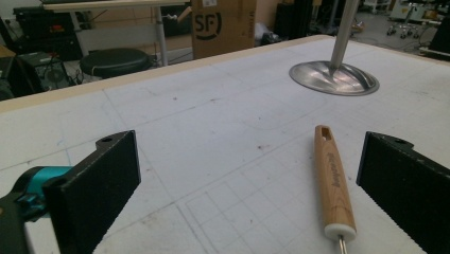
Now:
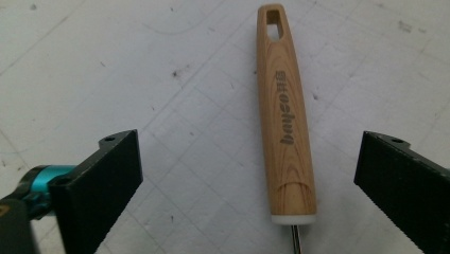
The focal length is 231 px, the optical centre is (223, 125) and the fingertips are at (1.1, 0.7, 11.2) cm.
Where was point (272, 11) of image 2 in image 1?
[324, 128]
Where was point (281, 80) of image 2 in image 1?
[331, 157]
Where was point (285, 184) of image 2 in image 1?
[336, 206]
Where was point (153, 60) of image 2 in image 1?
[246, 138]
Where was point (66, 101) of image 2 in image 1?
[186, 144]
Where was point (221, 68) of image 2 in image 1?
[289, 151]
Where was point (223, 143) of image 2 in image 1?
[289, 188]
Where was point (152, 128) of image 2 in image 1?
[242, 170]
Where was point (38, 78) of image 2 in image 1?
[171, 129]
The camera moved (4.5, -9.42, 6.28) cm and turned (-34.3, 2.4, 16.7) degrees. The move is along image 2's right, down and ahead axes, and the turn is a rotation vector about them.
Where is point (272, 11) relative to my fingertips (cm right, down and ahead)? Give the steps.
Match in image 1: (324, 128)
Lens distortion: small
Corrected for the turn = (324, 128) rotated by (34.3, -2.4, -16.7) degrees = (308, -63)
Parallax in y = -63 − 11 = -74 px
Pixels from centre = -63 − 125 = -188 px
Depth = (focal length × move down − pixels from centre × move ahead) ÷ parallax = (231 × (-9.42) − (-188) × 6.28) ÷ (-74) = (-2176.02 − (-1180.64)) ÷ (-74) = -995.38 ÷ (-74) = 13.5 cm
Right of the camera = (x − centre x) × depth ÷ focal length = (272 − 223) × 13.5 ÷ 231 = 2.9 cm
Down from the camera = (y − centre y) × depth ÷ focal length = (11 − 125) × 13.5 ÷ 231 = -6.7 cm
Offset = (right, down, depth) − fingertips = (2.9, -6.7, 13.5) − (1.1, 0.7, 11.2) = (1.8, -7.4, 2.3) cm
Would closing now pinch that exact spot? no
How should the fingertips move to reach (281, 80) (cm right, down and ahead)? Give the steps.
Match in image 1: (331, 157)
Lens distortion: small
Corrected for the turn = (331, 157) rotated by (34.3, -2.4, -16.7) degrees = (317, -25)
Parallax in y = -25 − 80 = -105 px
Pixels from centre = -25 − 125 = -150 px
Depth = (focal length × move down − pixels from centre × move ahead) ÷ parallax = (231 × (-9.42) − (-150) × 6.28) ÷ (-105) = (-2176.02 − (-942)) ÷ (-105) = -1234.02 ÷ (-105) = 11.8 cm
Right of the camera = (x − centre x) × depth ÷ focal length = (281 − 223) × 11.8 ÷ 231 = 3.0 cm
Down from the camera = (y − centre y) × depth ÷ focal length = (80 − 125) × 11.8 ÷ 231 = -2.3 cm
Offset = (right, down, depth) − fingertips = (3.0, -2.3, 11.8) − (1.1, 0.7, 11.2) = (1.9, -3.0, 0.6) cm
Would closing now pinch that exact spot? no
